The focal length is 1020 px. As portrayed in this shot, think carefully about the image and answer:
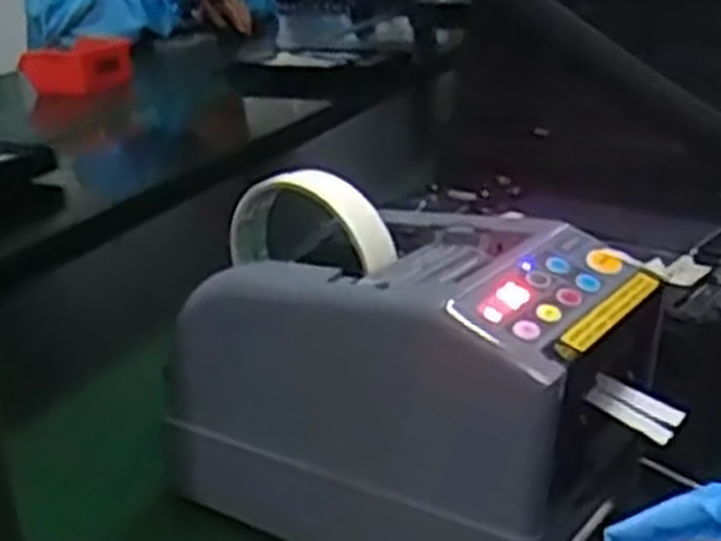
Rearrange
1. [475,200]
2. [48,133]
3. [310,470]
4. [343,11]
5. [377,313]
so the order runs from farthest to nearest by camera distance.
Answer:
[343,11]
[48,133]
[475,200]
[310,470]
[377,313]

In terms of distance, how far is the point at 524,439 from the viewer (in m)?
0.357

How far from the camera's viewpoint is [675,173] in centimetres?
66.0

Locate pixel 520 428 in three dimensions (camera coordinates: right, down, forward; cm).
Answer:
(5.6, 5.5, 35.6)

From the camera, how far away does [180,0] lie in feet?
6.204

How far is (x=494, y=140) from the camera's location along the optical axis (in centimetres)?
71.0

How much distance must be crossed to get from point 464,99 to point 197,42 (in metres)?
1.303

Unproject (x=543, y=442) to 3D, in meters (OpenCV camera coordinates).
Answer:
(0.064, 0.060, 0.354)

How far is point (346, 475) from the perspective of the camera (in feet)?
1.356

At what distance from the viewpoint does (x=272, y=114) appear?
1742mm

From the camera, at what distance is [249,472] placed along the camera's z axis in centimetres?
44.9

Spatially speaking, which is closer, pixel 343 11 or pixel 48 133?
pixel 48 133

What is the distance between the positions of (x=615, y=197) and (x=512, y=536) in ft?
1.114

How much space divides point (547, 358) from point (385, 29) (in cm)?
210.4

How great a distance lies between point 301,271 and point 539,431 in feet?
0.389

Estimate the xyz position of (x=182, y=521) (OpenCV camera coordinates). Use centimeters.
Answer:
(-8.2, 11.6, 47.3)

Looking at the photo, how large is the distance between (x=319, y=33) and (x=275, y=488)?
2.170m

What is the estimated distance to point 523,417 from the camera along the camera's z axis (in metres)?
0.355

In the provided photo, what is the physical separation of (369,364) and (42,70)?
128.9 cm

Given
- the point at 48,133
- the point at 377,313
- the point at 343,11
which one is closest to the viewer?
the point at 377,313

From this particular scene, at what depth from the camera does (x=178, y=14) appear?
187.6cm

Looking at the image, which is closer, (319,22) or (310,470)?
(310,470)

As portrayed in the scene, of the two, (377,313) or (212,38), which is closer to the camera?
(377,313)
